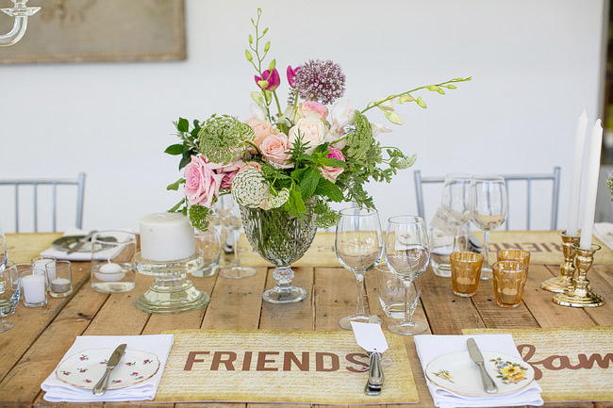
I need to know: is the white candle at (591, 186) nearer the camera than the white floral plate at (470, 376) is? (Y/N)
N.
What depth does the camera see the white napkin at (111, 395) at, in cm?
Approximately 164.0 centimetres.
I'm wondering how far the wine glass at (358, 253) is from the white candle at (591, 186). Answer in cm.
Approximately 46.9 centimetres.
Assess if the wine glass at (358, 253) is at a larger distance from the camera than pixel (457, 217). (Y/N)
N.
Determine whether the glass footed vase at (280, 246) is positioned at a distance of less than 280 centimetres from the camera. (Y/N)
Y.
